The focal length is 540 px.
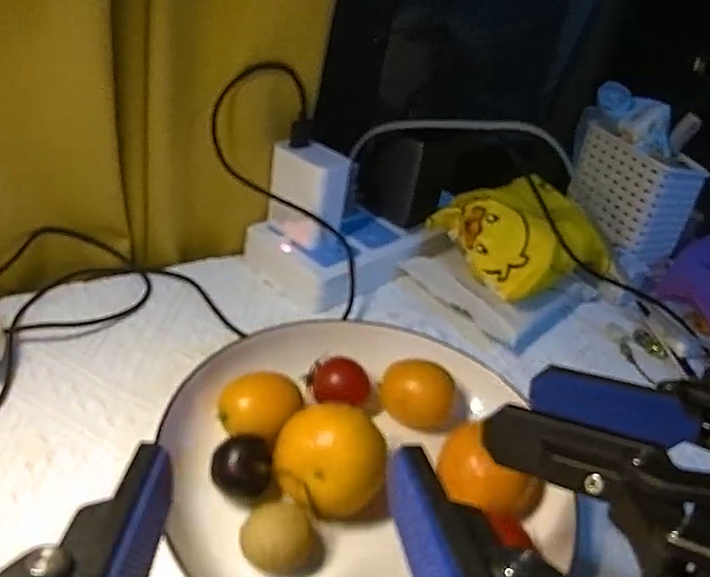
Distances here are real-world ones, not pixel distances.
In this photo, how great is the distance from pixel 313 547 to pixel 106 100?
0.752 ft

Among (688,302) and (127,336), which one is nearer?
(127,336)

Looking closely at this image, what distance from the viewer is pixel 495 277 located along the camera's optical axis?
1.112ft

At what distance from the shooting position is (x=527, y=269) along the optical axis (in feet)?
1.092

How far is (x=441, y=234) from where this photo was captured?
15.32 inches

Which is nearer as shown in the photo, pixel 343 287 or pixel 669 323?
pixel 343 287

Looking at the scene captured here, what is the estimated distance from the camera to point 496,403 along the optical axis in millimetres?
260

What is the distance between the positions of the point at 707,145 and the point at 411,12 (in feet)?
2.405

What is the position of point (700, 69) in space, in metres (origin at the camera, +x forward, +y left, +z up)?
(0.782, -0.645, 0.402)

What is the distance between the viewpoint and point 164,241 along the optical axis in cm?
32.7

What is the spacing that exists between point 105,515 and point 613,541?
0.240m

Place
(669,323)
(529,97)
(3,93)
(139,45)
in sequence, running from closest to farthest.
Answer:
(3,93) → (139,45) → (669,323) → (529,97)

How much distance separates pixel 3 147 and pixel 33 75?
0.143ft

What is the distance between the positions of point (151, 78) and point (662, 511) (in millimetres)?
284

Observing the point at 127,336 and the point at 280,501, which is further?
the point at 127,336

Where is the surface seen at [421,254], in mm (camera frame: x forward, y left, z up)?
(381, -47, 24)

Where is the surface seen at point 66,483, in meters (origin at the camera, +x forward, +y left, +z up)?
(0.191, 0.118, -0.081)

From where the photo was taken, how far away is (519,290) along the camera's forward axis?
0.334 m

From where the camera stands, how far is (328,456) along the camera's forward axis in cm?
18.7

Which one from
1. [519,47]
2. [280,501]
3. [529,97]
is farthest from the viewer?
[529,97]

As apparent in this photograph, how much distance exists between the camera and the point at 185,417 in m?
0.206

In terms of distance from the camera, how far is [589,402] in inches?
6.45

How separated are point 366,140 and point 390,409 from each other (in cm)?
18.3
